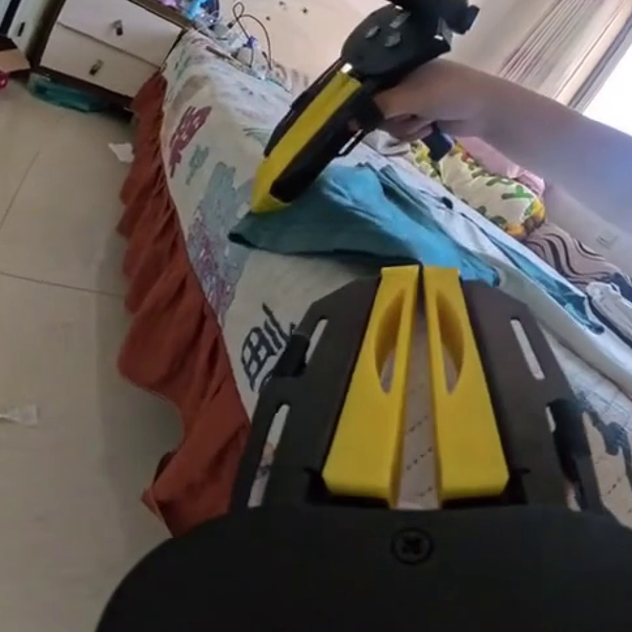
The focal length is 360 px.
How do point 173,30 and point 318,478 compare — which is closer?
point 318,478

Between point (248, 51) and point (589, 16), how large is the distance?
2271mm

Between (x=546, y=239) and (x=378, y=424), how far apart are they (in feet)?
6.272

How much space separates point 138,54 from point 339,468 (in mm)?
1570

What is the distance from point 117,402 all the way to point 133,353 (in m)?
0.114

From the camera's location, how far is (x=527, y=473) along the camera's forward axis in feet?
0.190

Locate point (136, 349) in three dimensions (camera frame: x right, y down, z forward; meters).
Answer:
(-0.258, 0.053, 0.505)

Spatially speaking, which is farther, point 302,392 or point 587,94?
point 587,94

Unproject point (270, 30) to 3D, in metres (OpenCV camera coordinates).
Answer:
(-0.340, -1.452, 1.568)

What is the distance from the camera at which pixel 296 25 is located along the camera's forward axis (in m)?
1.605

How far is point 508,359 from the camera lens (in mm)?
79

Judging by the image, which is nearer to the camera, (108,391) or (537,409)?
(537,409)

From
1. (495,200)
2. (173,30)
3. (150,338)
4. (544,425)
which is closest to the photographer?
(544,425)

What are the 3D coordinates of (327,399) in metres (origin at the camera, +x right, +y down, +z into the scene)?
(0.002, 0.018, 0.081)

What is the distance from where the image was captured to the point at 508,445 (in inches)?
2.50

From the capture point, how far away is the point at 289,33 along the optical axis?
1620 mm

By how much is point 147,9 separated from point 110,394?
4.241 ft

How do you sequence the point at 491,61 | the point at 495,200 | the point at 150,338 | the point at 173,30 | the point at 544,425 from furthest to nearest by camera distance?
the point at 491,61 → the point at 495,200 → the point at 173,30 → the point at 150,338 → the point at 544,425

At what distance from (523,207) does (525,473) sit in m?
1.748

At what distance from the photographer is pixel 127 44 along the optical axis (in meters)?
1.046

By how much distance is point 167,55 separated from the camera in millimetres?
1141

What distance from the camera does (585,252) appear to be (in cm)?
141.8

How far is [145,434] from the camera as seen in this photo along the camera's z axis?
54.5cm
